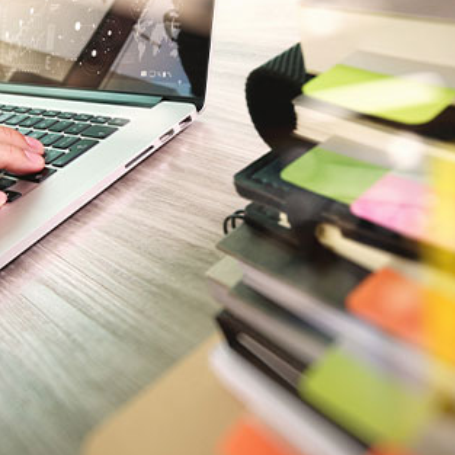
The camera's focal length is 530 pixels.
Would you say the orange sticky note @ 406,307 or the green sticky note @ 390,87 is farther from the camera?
green sticky note
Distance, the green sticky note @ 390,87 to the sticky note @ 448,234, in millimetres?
61
